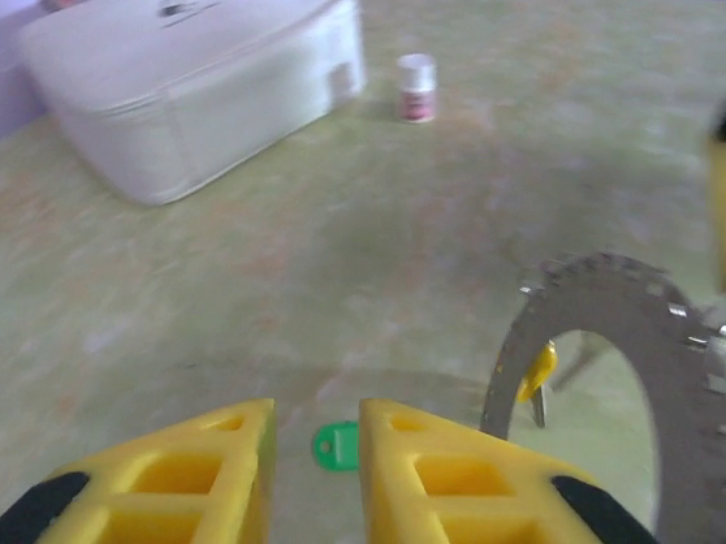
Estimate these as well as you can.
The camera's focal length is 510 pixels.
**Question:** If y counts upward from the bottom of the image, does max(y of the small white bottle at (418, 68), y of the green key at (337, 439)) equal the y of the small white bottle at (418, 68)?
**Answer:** Yes

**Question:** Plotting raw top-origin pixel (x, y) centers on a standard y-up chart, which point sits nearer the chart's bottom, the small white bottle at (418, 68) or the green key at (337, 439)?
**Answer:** The small white bottle

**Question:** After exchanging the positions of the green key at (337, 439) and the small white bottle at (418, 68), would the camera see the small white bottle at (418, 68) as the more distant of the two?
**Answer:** No

